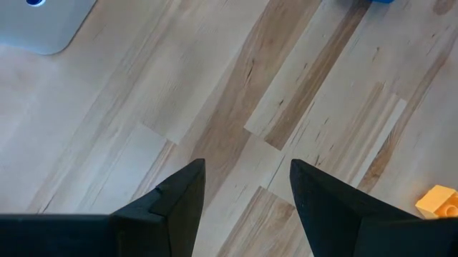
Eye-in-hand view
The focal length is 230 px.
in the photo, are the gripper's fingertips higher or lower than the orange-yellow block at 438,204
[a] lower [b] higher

[b]

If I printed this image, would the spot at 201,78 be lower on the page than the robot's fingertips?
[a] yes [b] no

[b]

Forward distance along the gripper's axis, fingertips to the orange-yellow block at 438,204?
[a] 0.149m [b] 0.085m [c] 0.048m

[b]

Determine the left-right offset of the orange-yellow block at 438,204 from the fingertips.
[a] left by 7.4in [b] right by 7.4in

[b]

